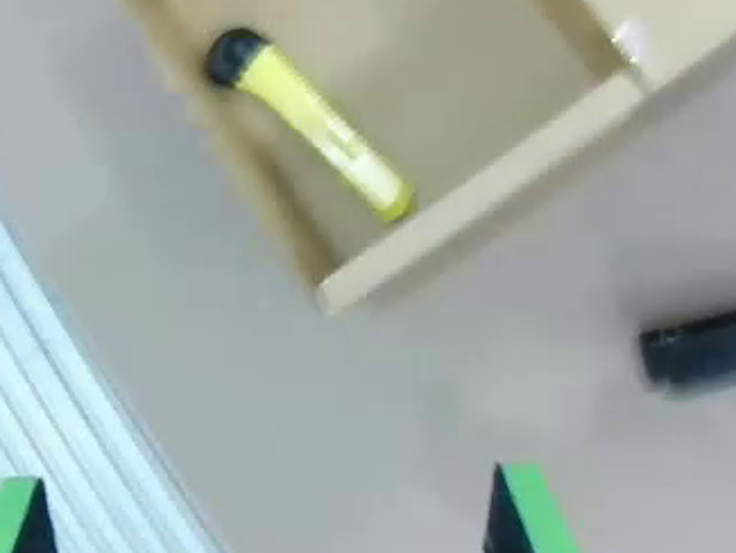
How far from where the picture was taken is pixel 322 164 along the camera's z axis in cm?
46.3

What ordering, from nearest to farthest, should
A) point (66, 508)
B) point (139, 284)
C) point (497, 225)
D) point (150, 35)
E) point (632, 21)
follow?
point (632, 21)
point (150, 35)
point (497, 225)
point (139, 284)
point (66, 508)

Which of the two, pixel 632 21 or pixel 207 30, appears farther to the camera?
pixel 207 30

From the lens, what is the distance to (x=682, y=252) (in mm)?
428

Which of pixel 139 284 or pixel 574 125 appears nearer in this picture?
pixel 574 125

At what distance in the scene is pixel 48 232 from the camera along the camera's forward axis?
496 mm

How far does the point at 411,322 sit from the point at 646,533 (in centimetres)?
18.4

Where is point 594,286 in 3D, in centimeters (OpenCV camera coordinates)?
(12.4, 0.6, 43.8)

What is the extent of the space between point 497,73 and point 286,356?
200 millimetres

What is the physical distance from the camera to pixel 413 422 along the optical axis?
462 millimetres

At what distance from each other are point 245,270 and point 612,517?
0.26 metres

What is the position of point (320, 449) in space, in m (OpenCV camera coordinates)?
(-0.027, 0.101, 0.472)

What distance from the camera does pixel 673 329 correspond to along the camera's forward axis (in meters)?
0.41

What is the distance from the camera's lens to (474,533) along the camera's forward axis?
1.501ft

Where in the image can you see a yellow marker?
[309,128]

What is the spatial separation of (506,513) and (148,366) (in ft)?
1.28

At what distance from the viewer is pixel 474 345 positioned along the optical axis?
17.83 inches

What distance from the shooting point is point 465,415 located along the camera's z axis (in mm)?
456
